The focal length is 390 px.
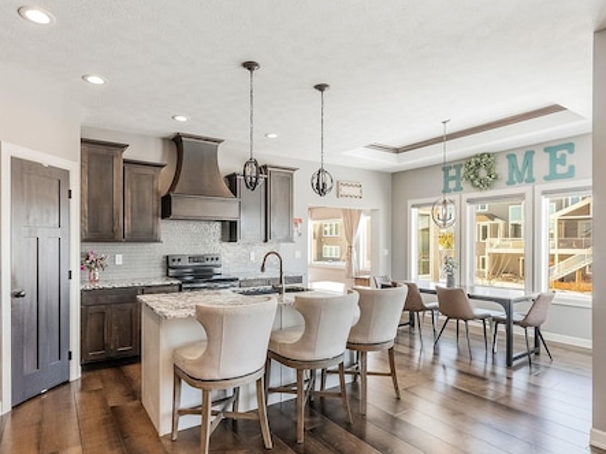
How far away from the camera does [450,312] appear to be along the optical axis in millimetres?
4832

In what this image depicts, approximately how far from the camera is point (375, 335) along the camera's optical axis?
10.2 feet

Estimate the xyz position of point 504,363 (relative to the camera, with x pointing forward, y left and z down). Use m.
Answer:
(4.41, -2.22, 1.52)

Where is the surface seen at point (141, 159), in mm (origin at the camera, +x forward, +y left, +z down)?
(4914, 2099, -869)

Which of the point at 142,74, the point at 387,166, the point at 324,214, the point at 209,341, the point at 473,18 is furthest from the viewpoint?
the point at 324,214

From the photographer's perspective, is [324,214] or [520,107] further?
[324,214]

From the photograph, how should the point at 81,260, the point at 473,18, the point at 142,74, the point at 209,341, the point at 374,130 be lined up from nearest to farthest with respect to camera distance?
1. the point at 209,341
2. the point at 473,18
3. the point at 142,74
4. the point at 81,260
5. the point at 374,130

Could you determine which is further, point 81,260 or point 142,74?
point 81,260

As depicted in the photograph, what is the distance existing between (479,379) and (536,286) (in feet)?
8.07

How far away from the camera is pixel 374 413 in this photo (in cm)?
304

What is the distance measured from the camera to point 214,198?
5.09 meters

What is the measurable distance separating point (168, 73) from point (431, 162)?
4.89 metres

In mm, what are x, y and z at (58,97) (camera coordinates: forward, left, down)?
(3498, 2277, -1194)

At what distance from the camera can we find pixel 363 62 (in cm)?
317

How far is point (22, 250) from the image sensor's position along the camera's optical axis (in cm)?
307

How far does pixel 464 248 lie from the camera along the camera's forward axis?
6.58 meters

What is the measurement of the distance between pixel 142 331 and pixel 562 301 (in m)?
5.33

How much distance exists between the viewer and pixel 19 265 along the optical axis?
9.96 feet

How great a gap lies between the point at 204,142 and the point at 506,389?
440 cm

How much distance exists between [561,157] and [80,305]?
244 inches

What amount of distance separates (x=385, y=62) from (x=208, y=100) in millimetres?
1741

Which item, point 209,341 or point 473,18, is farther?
point 473,18

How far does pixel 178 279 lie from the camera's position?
16.1 ft
